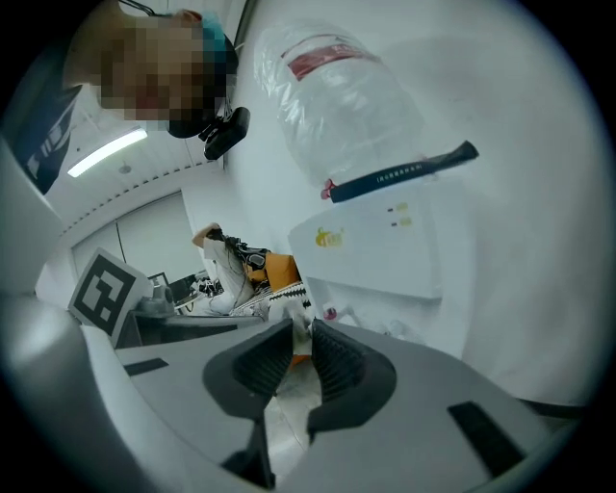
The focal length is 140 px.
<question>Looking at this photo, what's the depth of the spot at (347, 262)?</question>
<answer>Its depth is about 7.1 in.</answer>
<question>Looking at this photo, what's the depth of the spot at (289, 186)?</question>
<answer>Its depth is about 34.3 in.</answer>
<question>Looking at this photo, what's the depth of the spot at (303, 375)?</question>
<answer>Its depth is about 25.9 in.</answer>
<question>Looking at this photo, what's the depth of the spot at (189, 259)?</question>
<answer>Its depth is about 90.2 in.</answer>
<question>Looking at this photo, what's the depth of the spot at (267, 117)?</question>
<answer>Its depth is about 31.5 in.</answer>
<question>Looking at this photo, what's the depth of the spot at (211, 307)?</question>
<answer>Its depth is about 44.8 in.</answer>
